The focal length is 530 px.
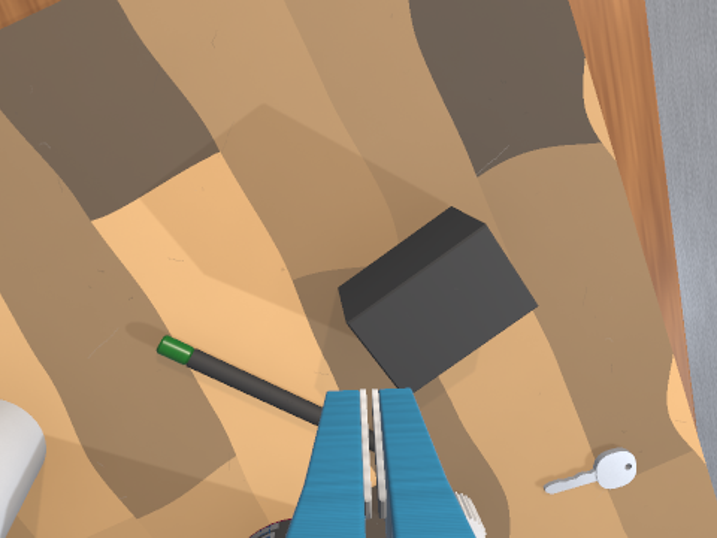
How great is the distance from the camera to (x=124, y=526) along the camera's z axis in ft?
0.857

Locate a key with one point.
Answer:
[604,471]

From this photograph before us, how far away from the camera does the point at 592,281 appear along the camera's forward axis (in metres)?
0.254

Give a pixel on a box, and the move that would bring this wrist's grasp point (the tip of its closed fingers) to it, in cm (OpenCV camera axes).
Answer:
(433, 299), offset (2.6, -1.2, 9.9)

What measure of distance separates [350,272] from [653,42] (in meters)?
1.230

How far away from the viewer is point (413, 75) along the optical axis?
22.1 centimetres

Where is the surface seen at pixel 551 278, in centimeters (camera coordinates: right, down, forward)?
(9.2, 0.5, 25.2)

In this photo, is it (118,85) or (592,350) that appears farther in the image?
(592,350)

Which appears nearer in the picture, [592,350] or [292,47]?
[292,47]

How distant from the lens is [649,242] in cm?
25.3

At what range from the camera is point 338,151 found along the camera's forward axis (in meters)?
0.226

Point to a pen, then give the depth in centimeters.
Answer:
(242, 381), 23.9 centimeters

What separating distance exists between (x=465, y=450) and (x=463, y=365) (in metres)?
0.048

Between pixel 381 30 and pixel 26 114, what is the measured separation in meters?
0.145

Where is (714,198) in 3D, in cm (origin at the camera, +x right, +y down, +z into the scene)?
(85.8, -17.1, 126.6)

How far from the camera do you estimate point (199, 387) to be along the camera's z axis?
0.247 m

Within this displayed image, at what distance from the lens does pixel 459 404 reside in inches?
10.38

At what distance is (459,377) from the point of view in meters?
0.260

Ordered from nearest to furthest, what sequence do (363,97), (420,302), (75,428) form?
(420,302) → (363,97) → (75,428)

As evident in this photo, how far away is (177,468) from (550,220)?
0.700 ft
